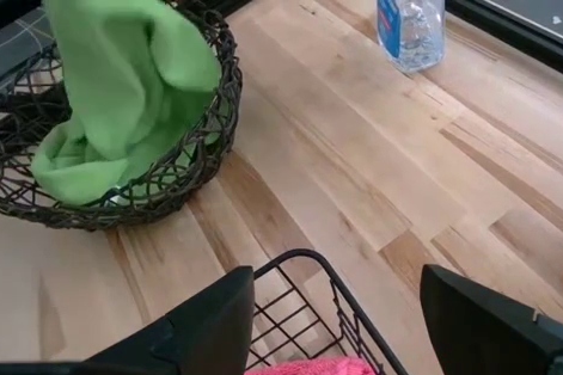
Lateral offset direction of the green towel @ (140, 65) relative to the TCP: left or right? Answer in a sentence.
Answer:
That's left.
What is the depth gap between the gripper fingertips and the green towel @ (140, 65), along the approach direction only? Tell me briefly.
Answer:
31.9 cm from the fingertips.
